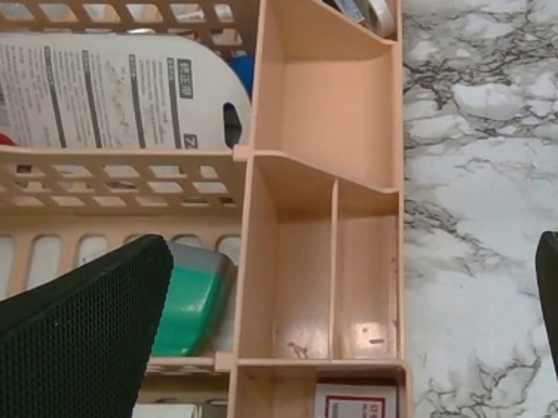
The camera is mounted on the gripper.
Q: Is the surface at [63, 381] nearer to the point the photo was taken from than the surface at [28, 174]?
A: Yes.
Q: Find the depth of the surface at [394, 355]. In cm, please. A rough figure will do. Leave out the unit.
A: 30
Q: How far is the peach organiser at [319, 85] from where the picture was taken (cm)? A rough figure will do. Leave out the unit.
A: 33
